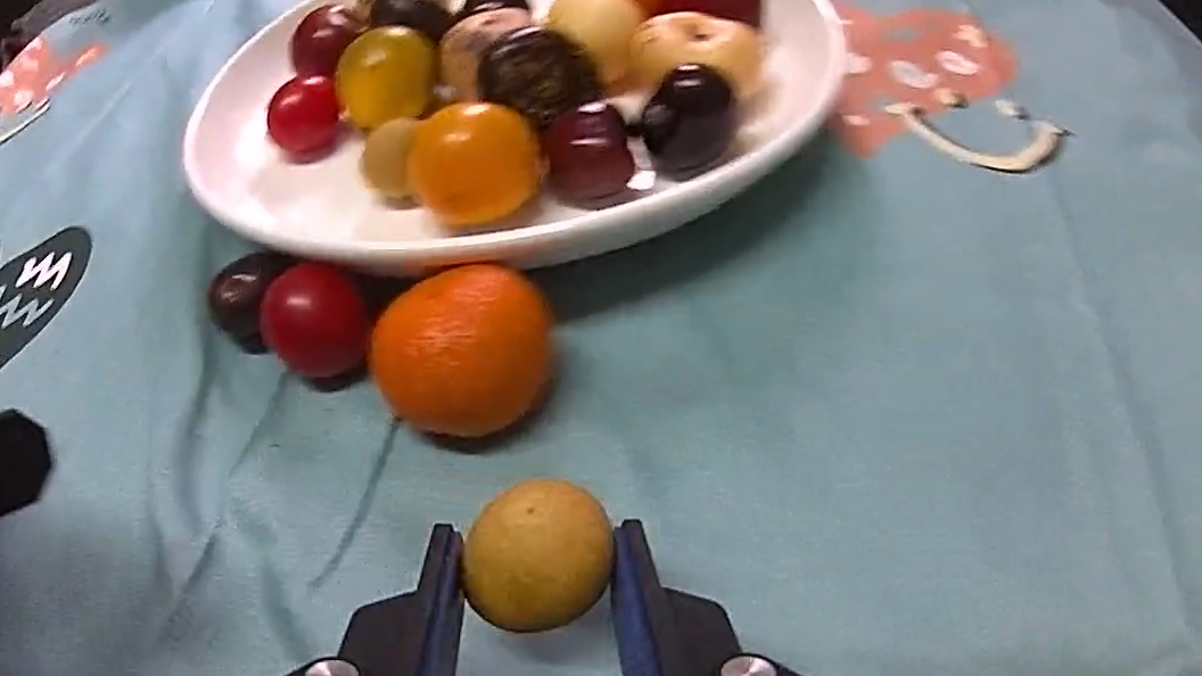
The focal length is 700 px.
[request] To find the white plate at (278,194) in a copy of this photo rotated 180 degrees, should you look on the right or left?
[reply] right
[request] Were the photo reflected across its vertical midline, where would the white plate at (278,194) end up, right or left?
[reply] right
